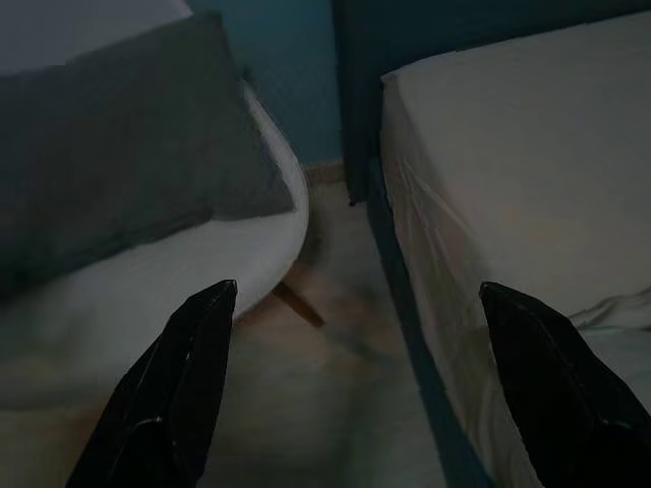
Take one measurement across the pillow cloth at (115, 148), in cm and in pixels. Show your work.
Actual size ≈ 23.5 cm
Edge pixels: (86, 53), (144, 242)
Size in pixels = √((144 − 86)² + (242 − 53)²) = 198 px
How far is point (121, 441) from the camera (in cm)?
6.2
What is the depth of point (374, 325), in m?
0.849
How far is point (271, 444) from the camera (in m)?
0.791
